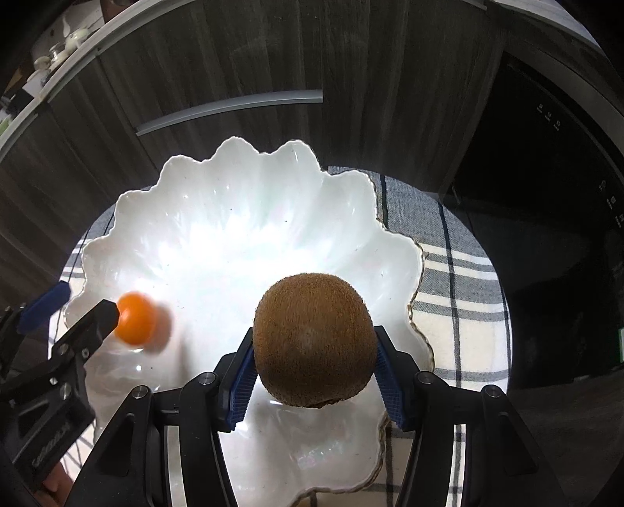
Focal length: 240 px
**width of the brown kiwi located at (315,338)? Tell me briefly.**
I'd say 5.2 cm.

**distance from camera to the brown kiwi located at (315,338)? Tell me briefly.**
Close to 8.6 cm.

